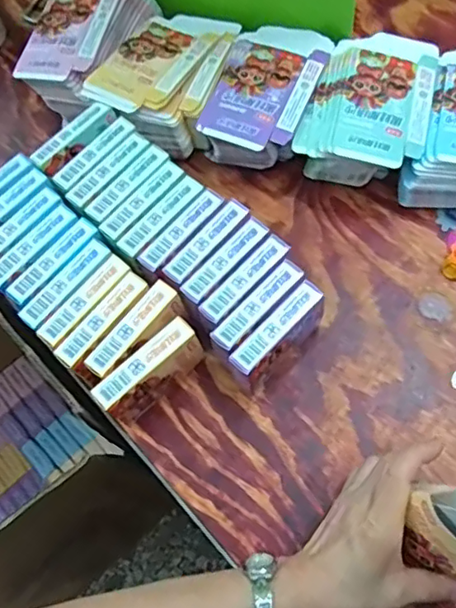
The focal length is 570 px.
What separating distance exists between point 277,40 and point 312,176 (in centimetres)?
14.5

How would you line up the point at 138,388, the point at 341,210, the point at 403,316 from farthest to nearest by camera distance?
the point at 341,210, the point at 403,316, the point at 138,388

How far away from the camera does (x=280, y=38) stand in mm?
585

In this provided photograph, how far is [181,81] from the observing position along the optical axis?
22.36 inches

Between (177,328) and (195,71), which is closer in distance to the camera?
(177,328)

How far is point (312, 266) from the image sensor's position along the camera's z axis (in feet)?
1.756

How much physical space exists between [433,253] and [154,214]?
264mm

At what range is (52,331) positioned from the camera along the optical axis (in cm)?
46.6

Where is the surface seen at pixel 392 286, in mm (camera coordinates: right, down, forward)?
(154, -16, 523)

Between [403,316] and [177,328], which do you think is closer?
[177,328]

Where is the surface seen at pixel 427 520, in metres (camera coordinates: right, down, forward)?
(0.127, 0.138, 0.349)

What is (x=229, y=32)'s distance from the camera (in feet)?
1.975

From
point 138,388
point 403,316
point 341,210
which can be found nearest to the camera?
point 138,388

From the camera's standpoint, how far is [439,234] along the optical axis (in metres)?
0.540

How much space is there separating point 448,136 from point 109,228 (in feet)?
1.037

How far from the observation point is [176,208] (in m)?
0.504

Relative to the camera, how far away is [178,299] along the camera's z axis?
47.1 cm

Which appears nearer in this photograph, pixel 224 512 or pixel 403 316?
pixel 224 512

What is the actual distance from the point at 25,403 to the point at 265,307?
0.643 metres

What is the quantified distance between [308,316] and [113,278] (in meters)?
0.167

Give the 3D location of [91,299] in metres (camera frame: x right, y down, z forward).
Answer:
(-0.113, -0.004, 0.477)

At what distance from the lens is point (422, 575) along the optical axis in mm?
374

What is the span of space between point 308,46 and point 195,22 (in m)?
0.130
